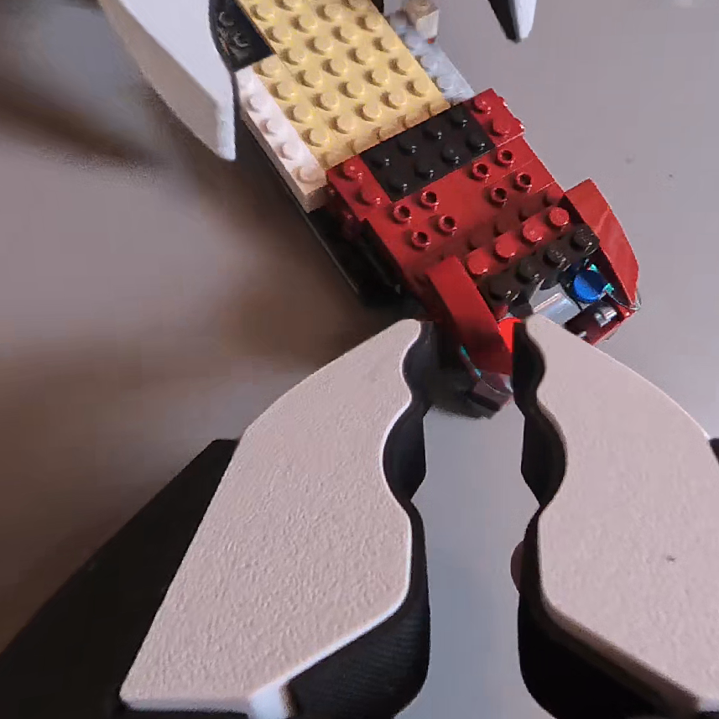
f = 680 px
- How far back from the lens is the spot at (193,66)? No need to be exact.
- The spot at (193,66) is at a depth of 156 mm.
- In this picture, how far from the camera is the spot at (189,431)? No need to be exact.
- Along the camera's viewing axis, the spot at (189,431) is 178 mm out.
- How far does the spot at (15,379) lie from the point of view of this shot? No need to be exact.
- The spot at (15,379) is at a depth of 182 mm.
